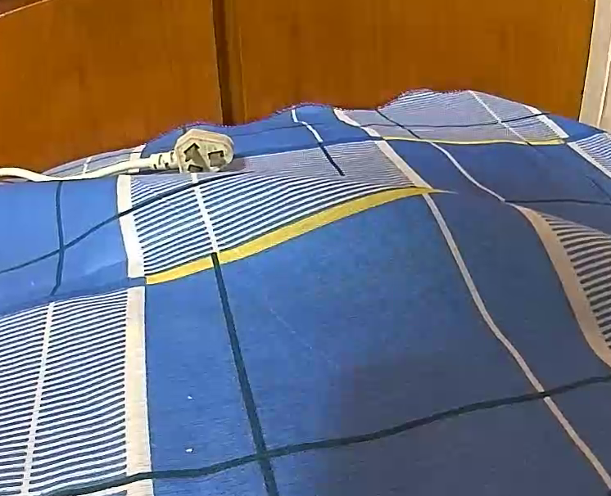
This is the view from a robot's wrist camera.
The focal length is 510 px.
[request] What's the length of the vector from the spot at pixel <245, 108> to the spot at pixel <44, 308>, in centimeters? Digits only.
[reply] 28.1
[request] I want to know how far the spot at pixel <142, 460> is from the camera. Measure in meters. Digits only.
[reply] 0.133
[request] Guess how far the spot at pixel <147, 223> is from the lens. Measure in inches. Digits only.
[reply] 9.5
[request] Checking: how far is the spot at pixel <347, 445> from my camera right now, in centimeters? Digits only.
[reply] 13.5
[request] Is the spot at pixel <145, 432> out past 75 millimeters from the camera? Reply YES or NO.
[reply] YES
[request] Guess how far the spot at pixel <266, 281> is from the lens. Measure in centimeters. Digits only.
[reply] 20.6
